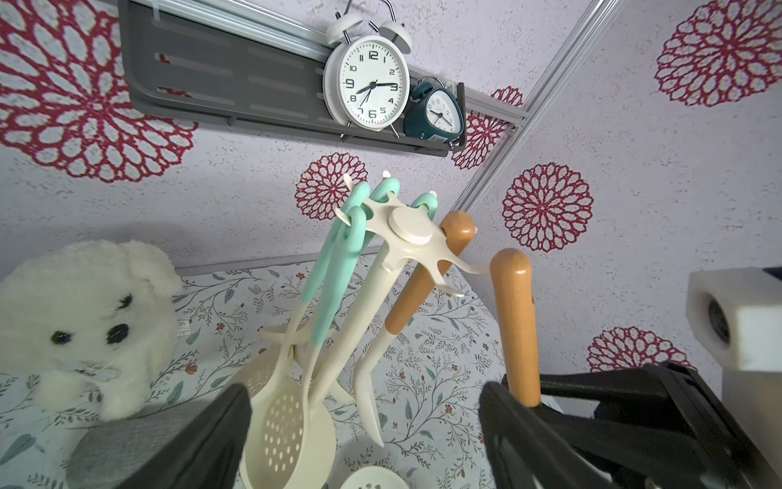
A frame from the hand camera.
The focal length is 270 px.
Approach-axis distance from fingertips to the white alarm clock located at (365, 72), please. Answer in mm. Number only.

330

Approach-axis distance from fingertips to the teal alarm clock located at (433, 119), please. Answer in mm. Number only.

413

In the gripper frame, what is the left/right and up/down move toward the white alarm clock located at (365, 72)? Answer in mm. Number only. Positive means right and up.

-8, 111

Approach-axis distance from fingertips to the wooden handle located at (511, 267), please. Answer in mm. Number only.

50

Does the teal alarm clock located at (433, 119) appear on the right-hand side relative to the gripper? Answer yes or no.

yes

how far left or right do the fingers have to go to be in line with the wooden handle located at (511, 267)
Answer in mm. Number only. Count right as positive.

68

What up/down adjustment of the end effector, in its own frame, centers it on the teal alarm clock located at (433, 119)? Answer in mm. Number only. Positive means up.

55

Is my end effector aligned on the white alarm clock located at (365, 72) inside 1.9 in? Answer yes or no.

no

